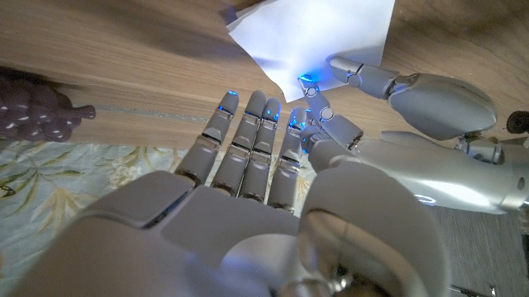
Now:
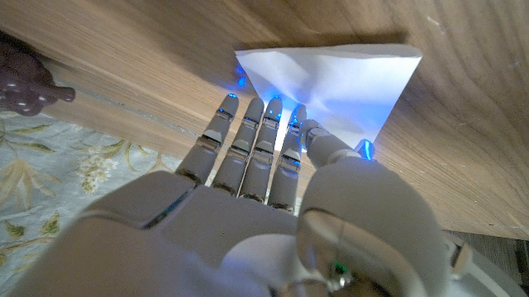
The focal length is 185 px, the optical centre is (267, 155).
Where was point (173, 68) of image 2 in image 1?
[178, 57]
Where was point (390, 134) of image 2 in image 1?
[393, 60]
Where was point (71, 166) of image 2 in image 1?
[103, 182]
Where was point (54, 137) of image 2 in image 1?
[79, 160]
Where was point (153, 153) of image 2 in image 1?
[169, 151]
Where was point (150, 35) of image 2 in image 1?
[151, 29]
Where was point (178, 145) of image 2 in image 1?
[192, 136]
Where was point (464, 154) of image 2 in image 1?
[471, 60]
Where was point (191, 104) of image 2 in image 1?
[198, 89]
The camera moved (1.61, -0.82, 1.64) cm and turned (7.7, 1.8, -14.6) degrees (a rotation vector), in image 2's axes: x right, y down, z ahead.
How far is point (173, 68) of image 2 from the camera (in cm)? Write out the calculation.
Match in image 1: (178, 57)
Lens distortion: small, but non-square pixels can throw off triangulation
Depth by eye ≈ 16.8 cm
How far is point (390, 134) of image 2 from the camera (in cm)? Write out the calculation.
Match in image 1: (393, 60)
Lens distortion: small, but non-square pixels can throw off triangulation
Depth by eye ≈ 18.8 cm
